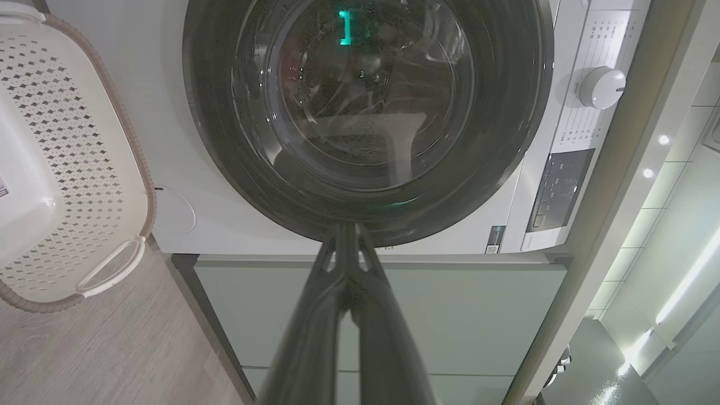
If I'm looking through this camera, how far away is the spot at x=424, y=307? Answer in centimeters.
67.1 centimeters

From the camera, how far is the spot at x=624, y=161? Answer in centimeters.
47.1 centimeters

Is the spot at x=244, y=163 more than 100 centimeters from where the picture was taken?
no

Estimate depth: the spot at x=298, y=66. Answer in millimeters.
450 millimeters

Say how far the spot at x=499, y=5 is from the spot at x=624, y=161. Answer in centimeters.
32.9 centimeters

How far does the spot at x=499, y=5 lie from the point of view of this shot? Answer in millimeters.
349 millimeters

